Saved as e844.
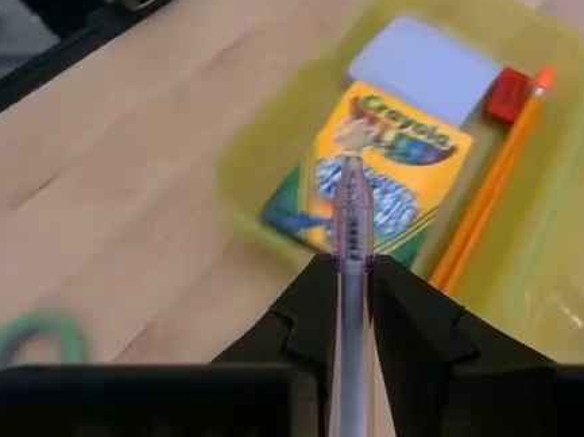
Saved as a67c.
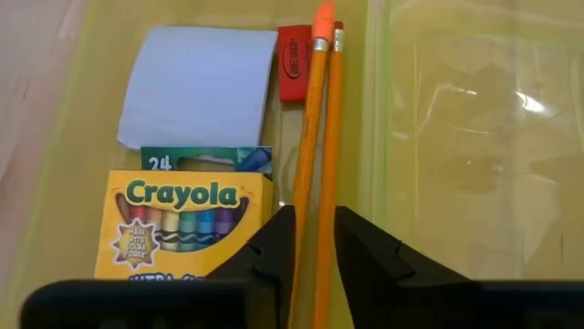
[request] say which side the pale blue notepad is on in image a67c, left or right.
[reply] left
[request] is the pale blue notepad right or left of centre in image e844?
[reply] right
